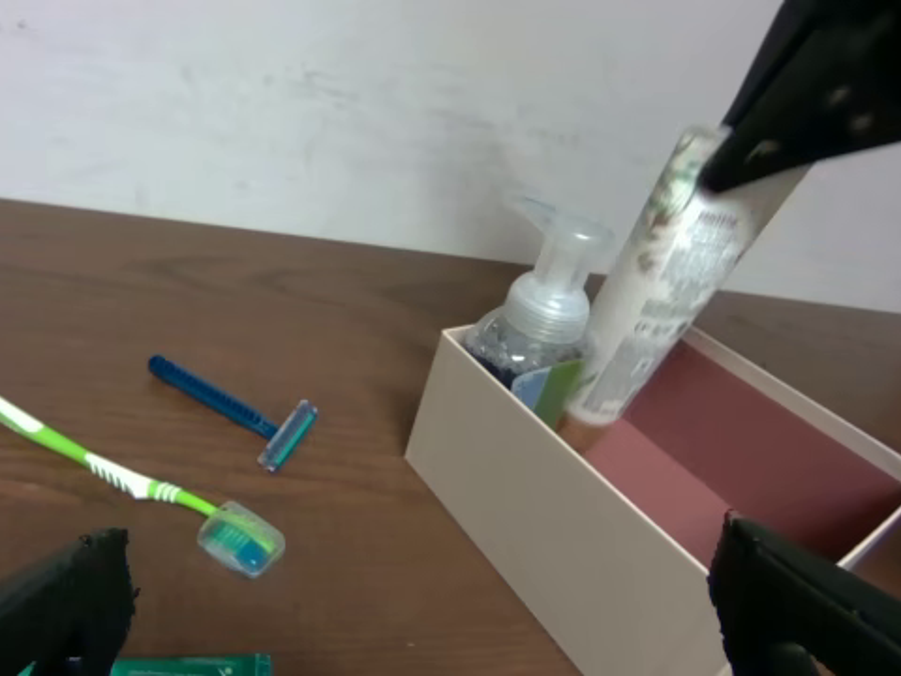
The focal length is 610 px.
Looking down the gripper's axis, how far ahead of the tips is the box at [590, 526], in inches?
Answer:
5.0 inches
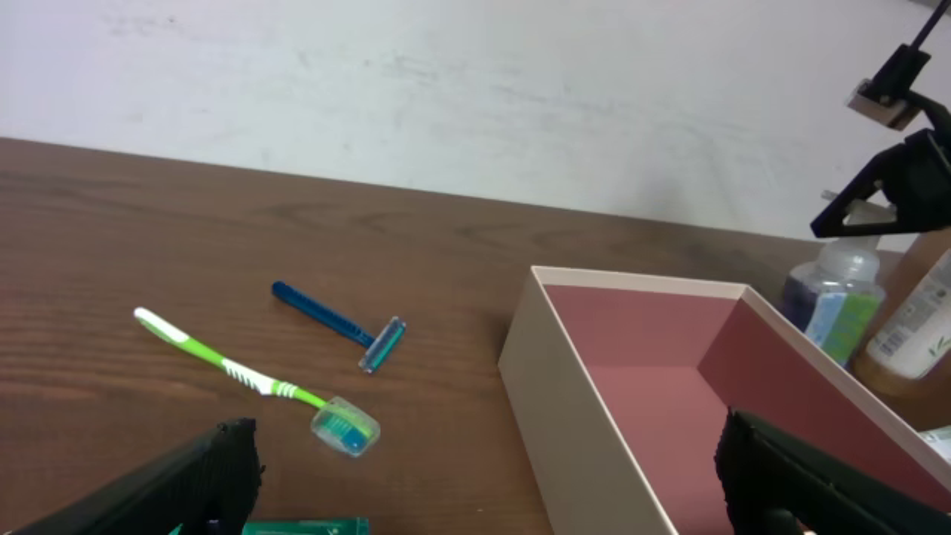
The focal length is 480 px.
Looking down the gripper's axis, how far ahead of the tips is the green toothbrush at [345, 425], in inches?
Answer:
5.8 inches
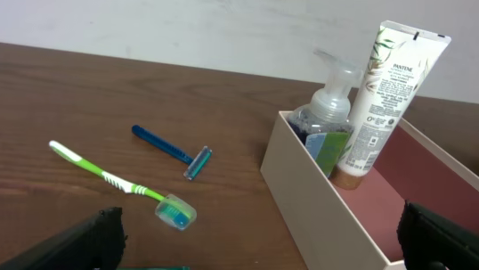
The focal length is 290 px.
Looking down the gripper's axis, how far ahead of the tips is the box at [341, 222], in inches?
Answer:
3.8 inches
